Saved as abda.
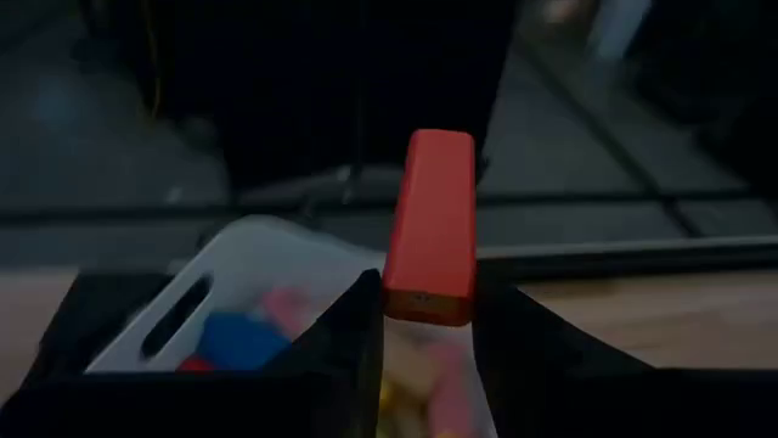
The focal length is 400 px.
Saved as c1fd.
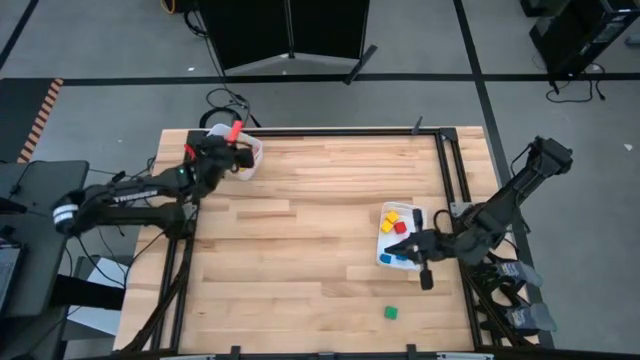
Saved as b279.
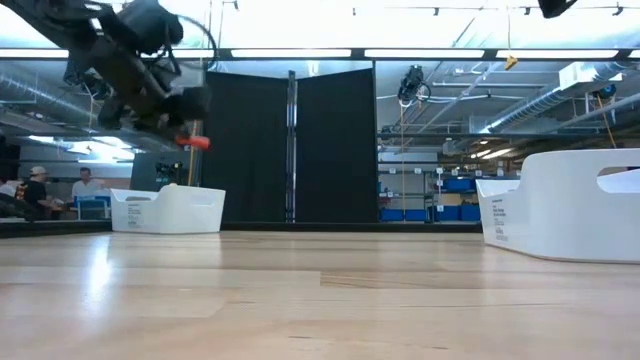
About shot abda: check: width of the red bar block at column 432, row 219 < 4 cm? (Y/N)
Y
